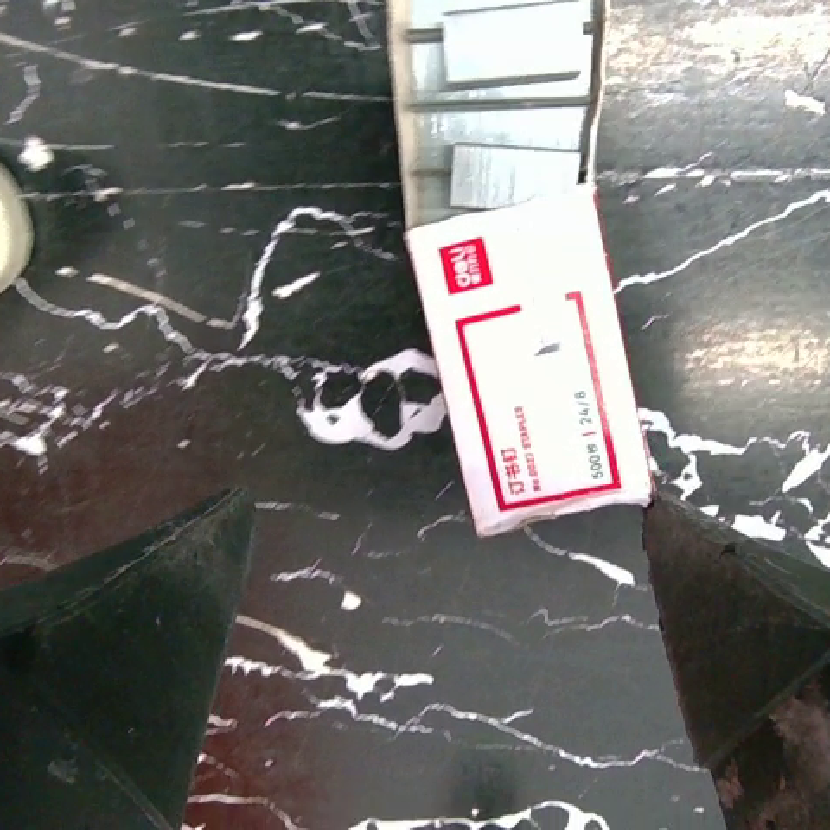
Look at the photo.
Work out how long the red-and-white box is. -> ~6.6 centimetres.
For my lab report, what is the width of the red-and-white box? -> ~3.9 centimetres.
